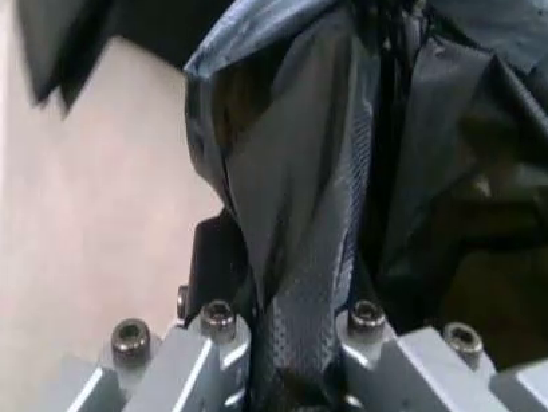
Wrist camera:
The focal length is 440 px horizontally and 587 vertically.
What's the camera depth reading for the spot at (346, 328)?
0.096 meters.
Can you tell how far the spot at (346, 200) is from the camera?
0.105 meters.
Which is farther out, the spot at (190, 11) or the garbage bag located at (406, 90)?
The spot at (190, 11).
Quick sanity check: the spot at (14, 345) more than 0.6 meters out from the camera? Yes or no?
No.
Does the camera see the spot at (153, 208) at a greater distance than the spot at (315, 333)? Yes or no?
Yes.
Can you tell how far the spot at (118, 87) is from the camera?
0.301 meters.
